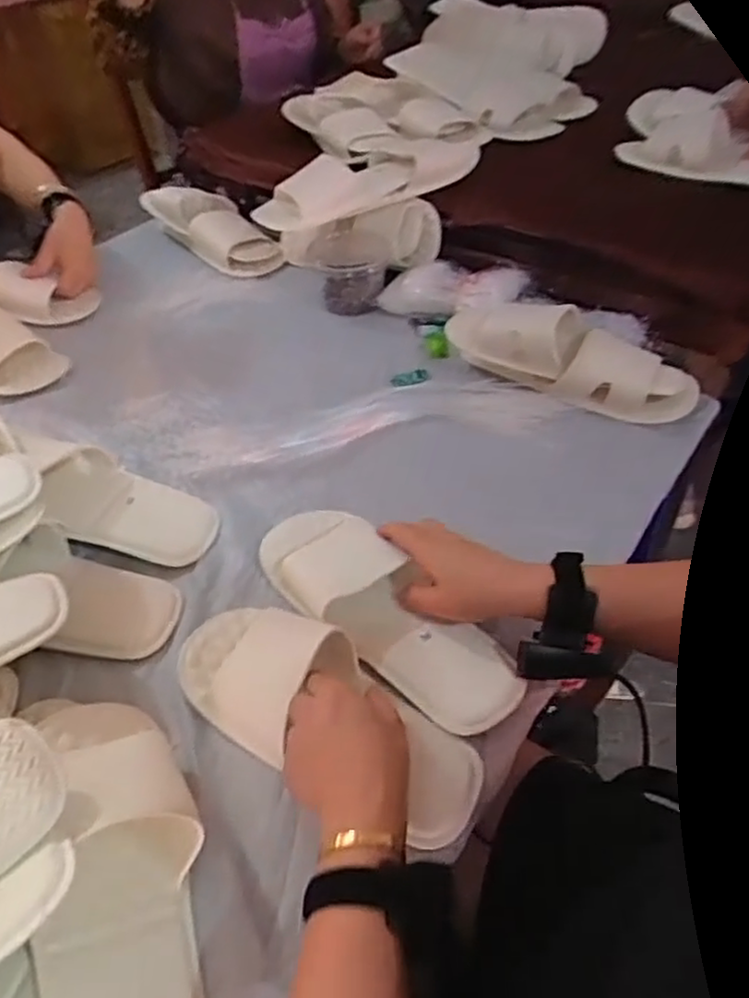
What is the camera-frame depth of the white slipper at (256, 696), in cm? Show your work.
Edges: (192, 632), (473, 814)
Real span parallel to the image plane: about 26.3 cm
Apparent span = sqrt((473 - 192)^2 + (814 - 632)^2) = 335 px
Focal length: about 720 px
Distance = focal length * real span / apparent span = 720 * 26.3 / 335 = 56.5 cm
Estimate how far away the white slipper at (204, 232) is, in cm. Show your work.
Edges: (159, 188), (272, 273)
Real span parallel to the image plane: about 22.7 cm
Apparent span = sqrt((272 - 159)^2 + (273 - 188)^2) = 141 px
Distance = focal length * real span / apparent span = 720 * 22.7 / 141 = 115.9 cm
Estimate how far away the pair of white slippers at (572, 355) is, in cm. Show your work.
Edges: (457, 312), (697, 405)
Real span parallel to the image plane: about 30.6 cm
Apparent span = sqrt((697 - 457)^2 + (405 - 312)^2) = 257 px
Distance = focal length * real span / apparent span = 720 * 30.6 / 257 = 85.7 cm
